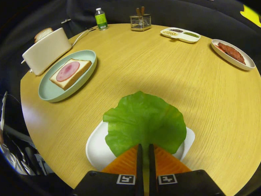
Operator: please estimate depth for the divided white dish seen at (180, 34)
Reply in plain English.
Robot: Somewhere near 33.9cm.
Operator: Please tell me whether the green lettuce leaf seen at (144, 121) or the point at (187, 44) is farther from the camera. Reply in plain English.
Robot: The point at (187, 44) sits farther back.
Operator: Could you estimate how far the point at (184, 35) is from the camera? Reply in plain English.
Robot: Looks like 32.8cm.
Operator: What's the range from the camera to the white tray seen at (94, 150)? Reply in plain English.
Robot: It's 14.7cm away.
Operator: Which of the point at (200, 55) or the point at (195, 125) is the shorter distance from the camera? Reply in plain English.
Robot: The closer one is the point at (195, 125).
Operator: Let me know the depth of the point at (138, 29). Reply in plain English.
Robot: It's 42.5cm away.
Operator: Depth check: which is nearer the camera, the point at (150, 108) or the point at (77, 46)? Reply in plain English.
Robot: The nearer one is the point at (150, 108).
Operator: In the actual world, the green lettuce leaf seen at (144, 121) is how far from the divided white dish seen at (180, 34)? Reply in plain English.
Robot: Around 42.8cm, point to point.
